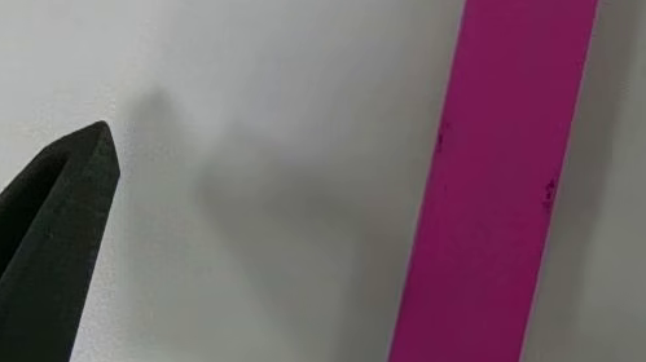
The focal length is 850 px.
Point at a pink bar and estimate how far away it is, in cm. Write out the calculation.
Location: (500, 162)
Endpoints: (435, 144), (560, 170)
Apparent size = √((560 − 435)² + (170 − 144)²) = 128 px
Actual size ≈ 1.9 cm
Depth = focal length × actual size / apparent size = 850 × 1.9 / 128 = 12.6 cm
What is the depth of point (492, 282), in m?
0.127
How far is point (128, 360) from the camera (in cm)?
14.4
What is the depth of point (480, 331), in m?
0.127
